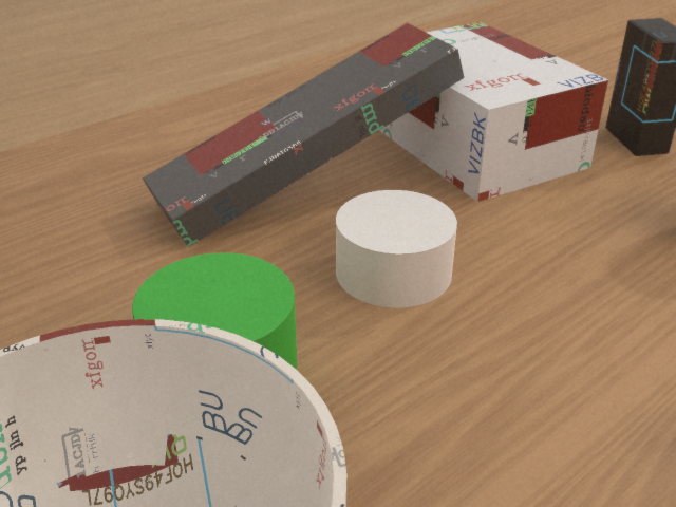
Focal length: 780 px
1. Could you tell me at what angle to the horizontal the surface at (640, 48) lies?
roughly 90 degrees
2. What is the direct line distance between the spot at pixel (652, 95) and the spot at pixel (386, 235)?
roughly 7.5 inches
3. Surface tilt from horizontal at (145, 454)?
roughly 48 degrees
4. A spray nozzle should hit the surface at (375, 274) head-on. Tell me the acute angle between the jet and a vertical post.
roughly 90 degrees
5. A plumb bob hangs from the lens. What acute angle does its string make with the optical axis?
roughly 56 degrees
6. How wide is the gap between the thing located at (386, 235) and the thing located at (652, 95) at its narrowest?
roughly 6.0 inches
